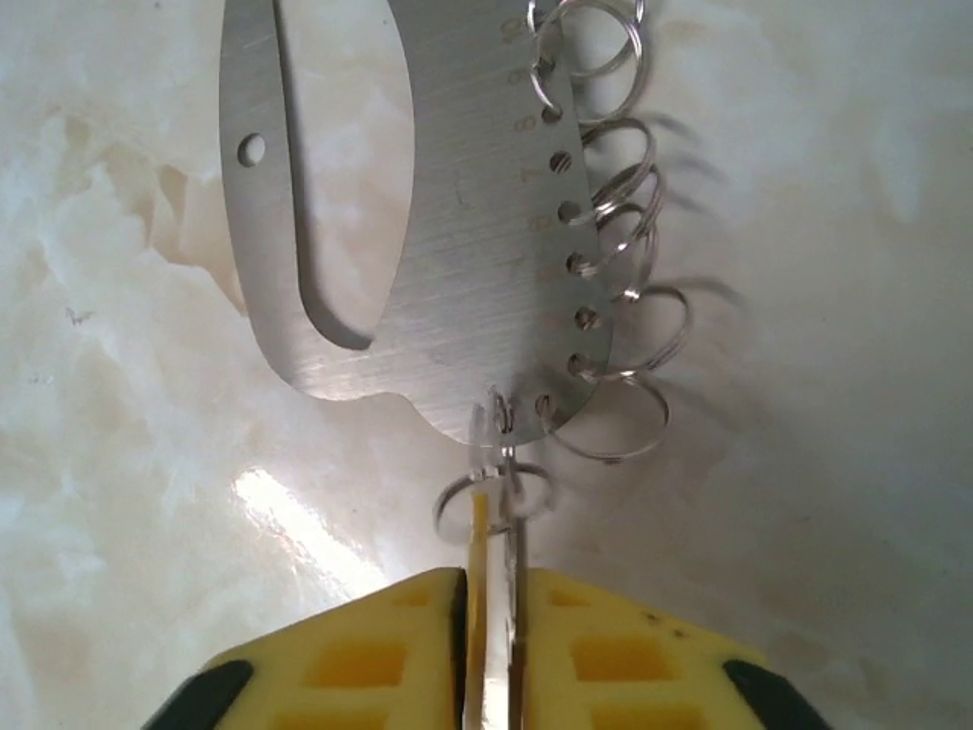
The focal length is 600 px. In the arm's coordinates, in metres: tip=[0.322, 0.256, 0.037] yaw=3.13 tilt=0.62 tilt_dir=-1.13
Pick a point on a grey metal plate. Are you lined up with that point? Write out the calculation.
Grey metal plate: pixel (484, 300)
Where the gripper would land if lowered vertically: (527, 563)
Offset right in the image ≈ -0.008 m
Offset up in the image ≈ 0.052 m
Image right, in the arm's axes = (cos(yaw), sin(yaw)) = (cos(3.13), sin(3.13)) = (-1.000, 0.012)
Image up, in the arm's axes = (-sin(yaw), cos(yaw)) = (-0.012, -1.000)
Move = offset right × image right + offset up × image up = -0.008 × (-1.000, 0.012) + 0.052 × (-0.012, -1.000) = (0.007, -0.052) m
Goal = tip + move = (0.322, 0.256) + (0.007, -0.052) = (0.329, 0.204) m
Distance to move = √(0.007² + (-0.052)²) = 0.052 m
Lined up (within 0.02 m)? 0.052 ≥ 0.02, so no
